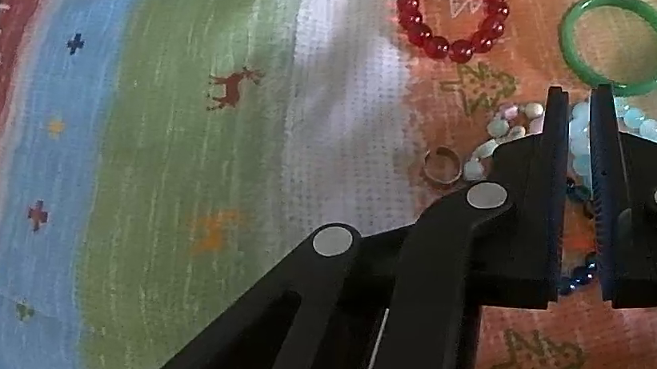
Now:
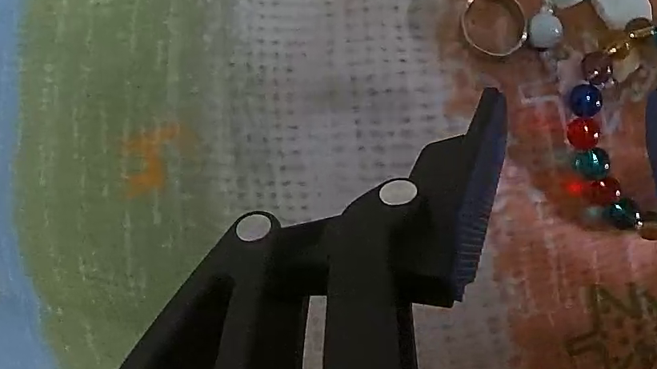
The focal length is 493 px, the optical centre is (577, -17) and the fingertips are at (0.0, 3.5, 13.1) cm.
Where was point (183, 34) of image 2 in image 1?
[244, 158]
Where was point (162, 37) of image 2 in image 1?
[227, 159]
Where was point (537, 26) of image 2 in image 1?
[468, 168]
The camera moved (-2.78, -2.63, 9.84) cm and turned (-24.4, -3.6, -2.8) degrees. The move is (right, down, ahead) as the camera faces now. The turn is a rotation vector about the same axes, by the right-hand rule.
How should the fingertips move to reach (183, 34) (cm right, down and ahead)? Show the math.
Same point in image 1: (244, 158)
Lens distortion: noticeable, but triangulation still works here
Corrected for the turn = (244, 158) rotated by (24.4, 3.6, 2.8) degrees = (299, -75)
Shift in x = 299 - 183 = 116 px
Pixels from centre = 299 - 577 = -278 px
Depth = (focal length * move right - pixels from centre * move ahead) / shift = (493 * (-2.78) - (-278) * 9.84) / 116 = (-1370.54 - (-2735.52)) / 116 = 1364.98 / 116 = 11.8 cm
Right of the camera ≈ -12.4 cm
Down from the camera ≈ 1.6 cm
From the fingertips = (right, down, depth) - fingertips = (-12.4, 1.6, 11.8) - (0.0, 3.5, 13.1) = (-12.4, -1.9, -1.3) cm
Between the fingers? no
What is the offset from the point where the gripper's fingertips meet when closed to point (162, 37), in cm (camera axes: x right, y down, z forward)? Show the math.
Same point in image 1: (227, 159)
Lens distortion: noticeable, but triangulation still works here
Corrected for the turn = (227, 159) rotated by (24.4, 3.6, 2.8) degrees = (284, -75)
Shift in x = 284 - 162 = 122 px
Pixels from centre = 284 - 577 = -293 px
Depth = (focal length * move right - pixels from centre * move ahead) / shift = (493 * (-2.78) - (-293) * 9.84) / 122 = (-1370.54 - (-2883.12)) / 122 = 1512.58 / 122 = 12.4 cm
Right of the camera ≈ -14.3 cm
Down from the camera ≈ 1.8 cm
From the fingertips = (right, down, depth) - fingertips = (-14.3, 1.8, 12.4) - (0.0, 3.5, 13.1) = (-14.3, -1.7, -0.7) cm
Between the fingers? no
